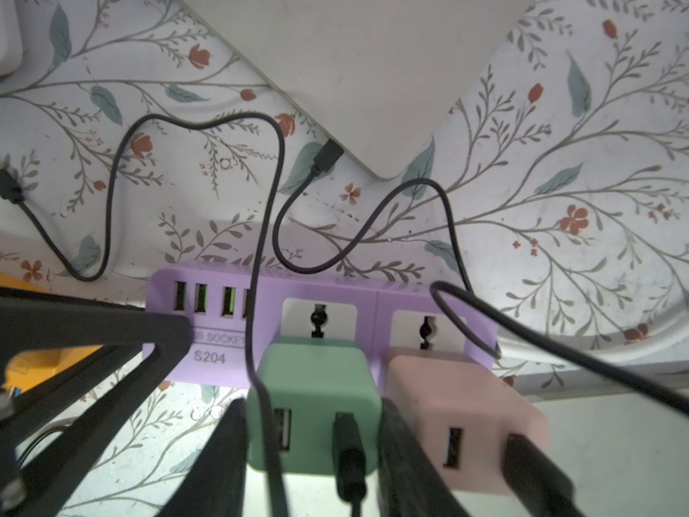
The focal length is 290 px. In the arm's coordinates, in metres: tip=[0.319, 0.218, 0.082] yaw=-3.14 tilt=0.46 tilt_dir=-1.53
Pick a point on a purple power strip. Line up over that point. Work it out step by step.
Purple power strip: pixel (215, 349)
Going straight down, the gripper lands at: (313, 418)
Offset right in the picture ≈ -0.045 m
Offset up in the picture ≈ 0.010 m
Picture right, in the arm's axes = (cos(yaw), sin(yaw)) = (cos(-3.14), sin(-3.14)) = (-1.000, -0.002)
Picture up, in the arm's axes = (-sin(yaw), cos(yaw)) = (0.002, -1.000)
Move = offset right × picture right + offset up × picture up = -0.045 × (-1.000, -0.002) + 0.010 × (0.002, -1.000) = (0.045, -0.010) m
Target = tip + move = (0.319, 0.218) + (0.045, -0.010) = (0.364, 0.208) m
Distance to move = √(0.045² + (-0.010)²) = 0.046 m
Lined up to begin with (within 0.02 m)? 0.046 ≥ 0.02, so no
